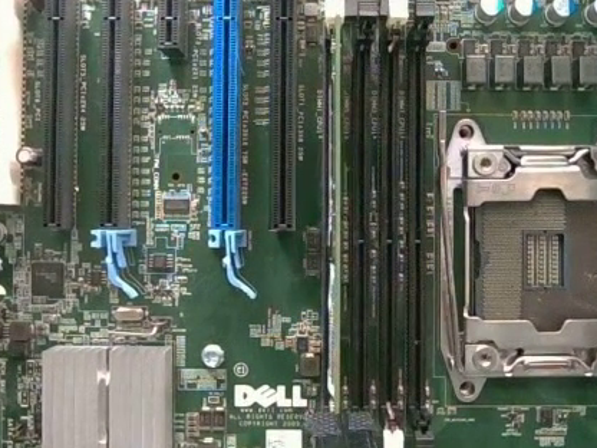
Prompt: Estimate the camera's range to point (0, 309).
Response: 213 mm

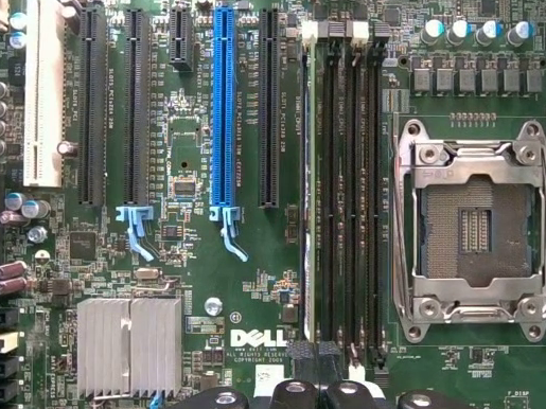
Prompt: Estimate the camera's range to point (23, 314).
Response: 201 mm

